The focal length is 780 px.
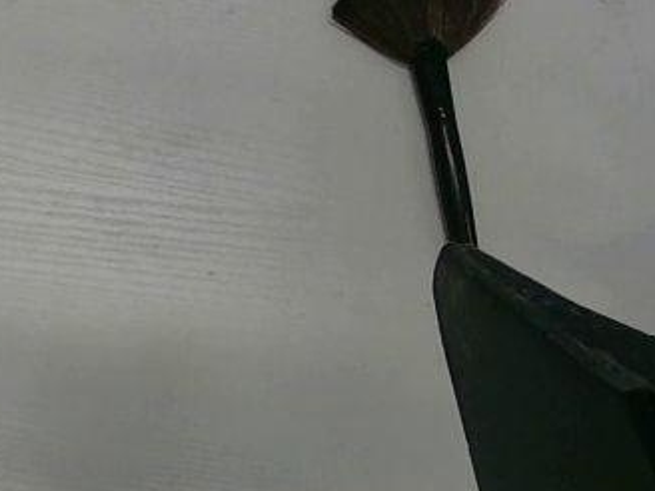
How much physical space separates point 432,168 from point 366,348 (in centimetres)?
8.9

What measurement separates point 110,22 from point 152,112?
4.6 cm

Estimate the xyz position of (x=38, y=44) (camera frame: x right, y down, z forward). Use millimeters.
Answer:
(-128, -89, 328)

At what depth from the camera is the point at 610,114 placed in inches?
15.88

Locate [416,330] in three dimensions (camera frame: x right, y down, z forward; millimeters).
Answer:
(39, 38, 369)

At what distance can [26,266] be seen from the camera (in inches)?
12.71

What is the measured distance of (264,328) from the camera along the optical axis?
35.0 cm

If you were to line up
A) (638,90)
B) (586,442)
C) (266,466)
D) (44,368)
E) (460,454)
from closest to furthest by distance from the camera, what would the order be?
(586,442) < (44,368) < (266,466) < (460,454) < (638,90)

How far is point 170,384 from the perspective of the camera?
33.7 centimetres

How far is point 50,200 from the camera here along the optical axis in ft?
1.07

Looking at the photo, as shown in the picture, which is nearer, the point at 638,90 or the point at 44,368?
the point at 44,368

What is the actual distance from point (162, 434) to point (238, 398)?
3.6 cm

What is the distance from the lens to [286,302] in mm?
353

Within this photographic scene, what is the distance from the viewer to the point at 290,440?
350mm

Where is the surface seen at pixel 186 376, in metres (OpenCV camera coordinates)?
(-0.061, 0.056, 0.339)

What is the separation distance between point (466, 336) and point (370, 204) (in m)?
0.23

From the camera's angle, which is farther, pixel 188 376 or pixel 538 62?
pixel 538 62

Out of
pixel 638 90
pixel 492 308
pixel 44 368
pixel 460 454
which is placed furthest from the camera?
pixel 638 90

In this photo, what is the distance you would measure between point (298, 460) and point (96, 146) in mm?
163

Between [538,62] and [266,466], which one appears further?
[538,62]

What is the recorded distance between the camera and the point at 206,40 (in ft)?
1.15

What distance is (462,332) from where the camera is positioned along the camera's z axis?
14.0cm

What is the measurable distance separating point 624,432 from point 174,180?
0.918 feet
